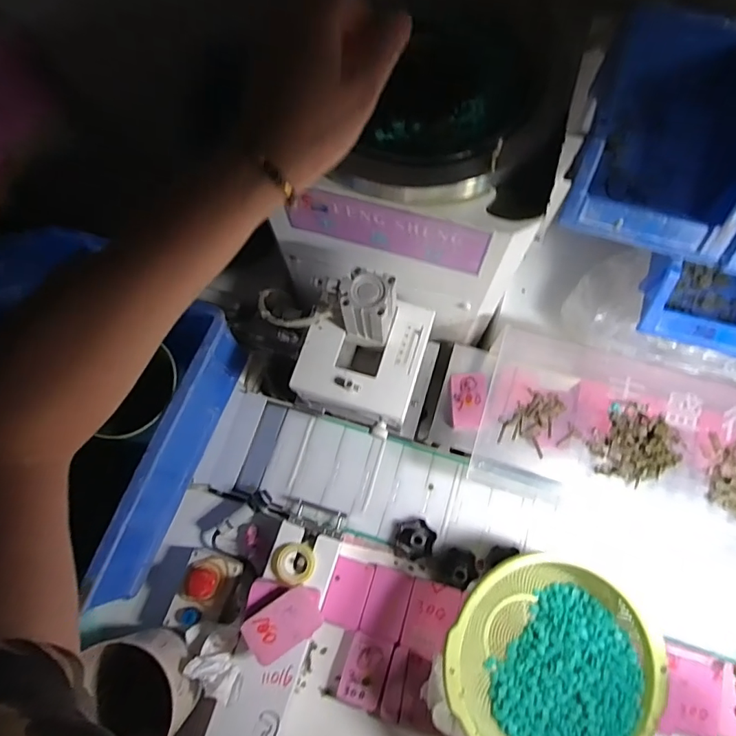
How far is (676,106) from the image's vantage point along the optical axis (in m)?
0.415

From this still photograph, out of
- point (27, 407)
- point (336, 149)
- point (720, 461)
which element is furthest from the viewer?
point (720, 461)

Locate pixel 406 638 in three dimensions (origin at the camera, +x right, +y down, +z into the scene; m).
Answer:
(0.042, 0.295, 0.532)

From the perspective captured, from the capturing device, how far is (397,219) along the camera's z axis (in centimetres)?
43.9

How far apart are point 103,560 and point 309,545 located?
7.97 inches

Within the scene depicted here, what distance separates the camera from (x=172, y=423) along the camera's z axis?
0.501m

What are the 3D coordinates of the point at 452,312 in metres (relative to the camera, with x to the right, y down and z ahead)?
(0.098, -0.065, 0.569)

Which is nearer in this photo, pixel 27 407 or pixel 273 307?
pixel 27 407

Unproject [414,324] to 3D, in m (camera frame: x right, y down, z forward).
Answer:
(0.050, -0.047, 0.529)

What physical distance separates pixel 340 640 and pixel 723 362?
1.645ft

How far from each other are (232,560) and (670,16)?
26.18 inches

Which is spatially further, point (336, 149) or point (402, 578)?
point (402, 578)

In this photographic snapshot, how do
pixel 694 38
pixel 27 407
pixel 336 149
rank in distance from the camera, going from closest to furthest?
pixel 27 407 → pixel 336 149 → pixel 694 38

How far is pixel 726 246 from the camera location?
363 mm

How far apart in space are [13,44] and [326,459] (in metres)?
0.777

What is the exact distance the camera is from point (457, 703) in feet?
1.410

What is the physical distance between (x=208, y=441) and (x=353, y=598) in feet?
0.841

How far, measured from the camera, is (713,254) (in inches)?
14.51

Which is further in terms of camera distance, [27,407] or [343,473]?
[343,473]

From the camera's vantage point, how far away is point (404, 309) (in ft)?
1.760

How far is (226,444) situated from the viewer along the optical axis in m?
0.624

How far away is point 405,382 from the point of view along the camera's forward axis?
1.699ft

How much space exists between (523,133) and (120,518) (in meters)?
0.516
